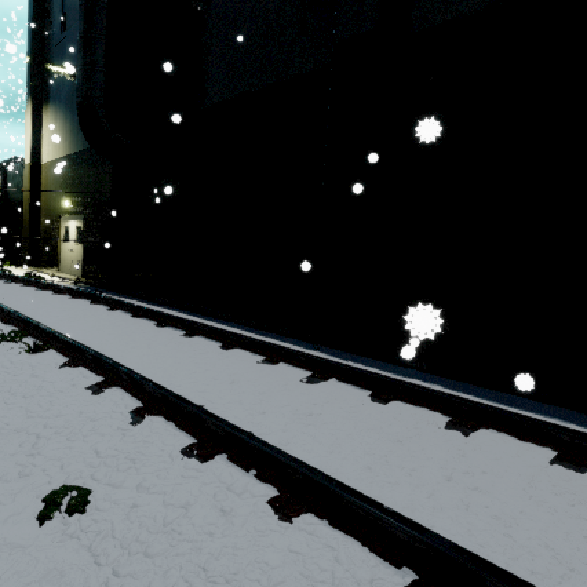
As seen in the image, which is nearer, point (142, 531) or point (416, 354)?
point (142, 531)

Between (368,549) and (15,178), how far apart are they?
37300 millimetres

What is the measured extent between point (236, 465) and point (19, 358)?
142 inches

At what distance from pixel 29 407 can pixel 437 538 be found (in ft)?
11.2

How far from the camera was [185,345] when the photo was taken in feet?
20.8

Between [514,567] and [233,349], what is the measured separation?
179 inches

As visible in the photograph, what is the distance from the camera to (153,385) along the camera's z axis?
3.76 meters

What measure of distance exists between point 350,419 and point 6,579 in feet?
8.45

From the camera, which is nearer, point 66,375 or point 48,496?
point 48,496

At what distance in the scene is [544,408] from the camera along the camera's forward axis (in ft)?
16.0

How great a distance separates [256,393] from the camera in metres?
4.39

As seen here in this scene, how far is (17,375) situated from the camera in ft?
14.9

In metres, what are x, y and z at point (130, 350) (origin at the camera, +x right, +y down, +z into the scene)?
(-2.11, 0.74, 5.70)

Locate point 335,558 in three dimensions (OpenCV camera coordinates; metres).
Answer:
(0.19, 1.20, 2.00)

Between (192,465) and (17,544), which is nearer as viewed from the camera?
(17,544)

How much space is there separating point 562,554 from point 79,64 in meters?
14.1

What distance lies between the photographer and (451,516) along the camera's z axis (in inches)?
96.3

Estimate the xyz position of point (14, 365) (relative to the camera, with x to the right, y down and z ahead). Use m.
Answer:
(-3.07, 0.80, 4.87)

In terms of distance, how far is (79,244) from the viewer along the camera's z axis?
58.2 feet

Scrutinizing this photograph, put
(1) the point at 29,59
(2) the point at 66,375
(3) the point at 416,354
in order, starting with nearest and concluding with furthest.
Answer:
1. (2) the point at 66,375
2. (3) the point at 416,354
3. (1) the point at 29,59

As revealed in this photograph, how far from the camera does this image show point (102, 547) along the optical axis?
215cm

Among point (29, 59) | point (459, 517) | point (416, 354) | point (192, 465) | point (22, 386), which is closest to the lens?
point (459, 517)

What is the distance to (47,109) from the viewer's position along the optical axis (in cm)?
2049
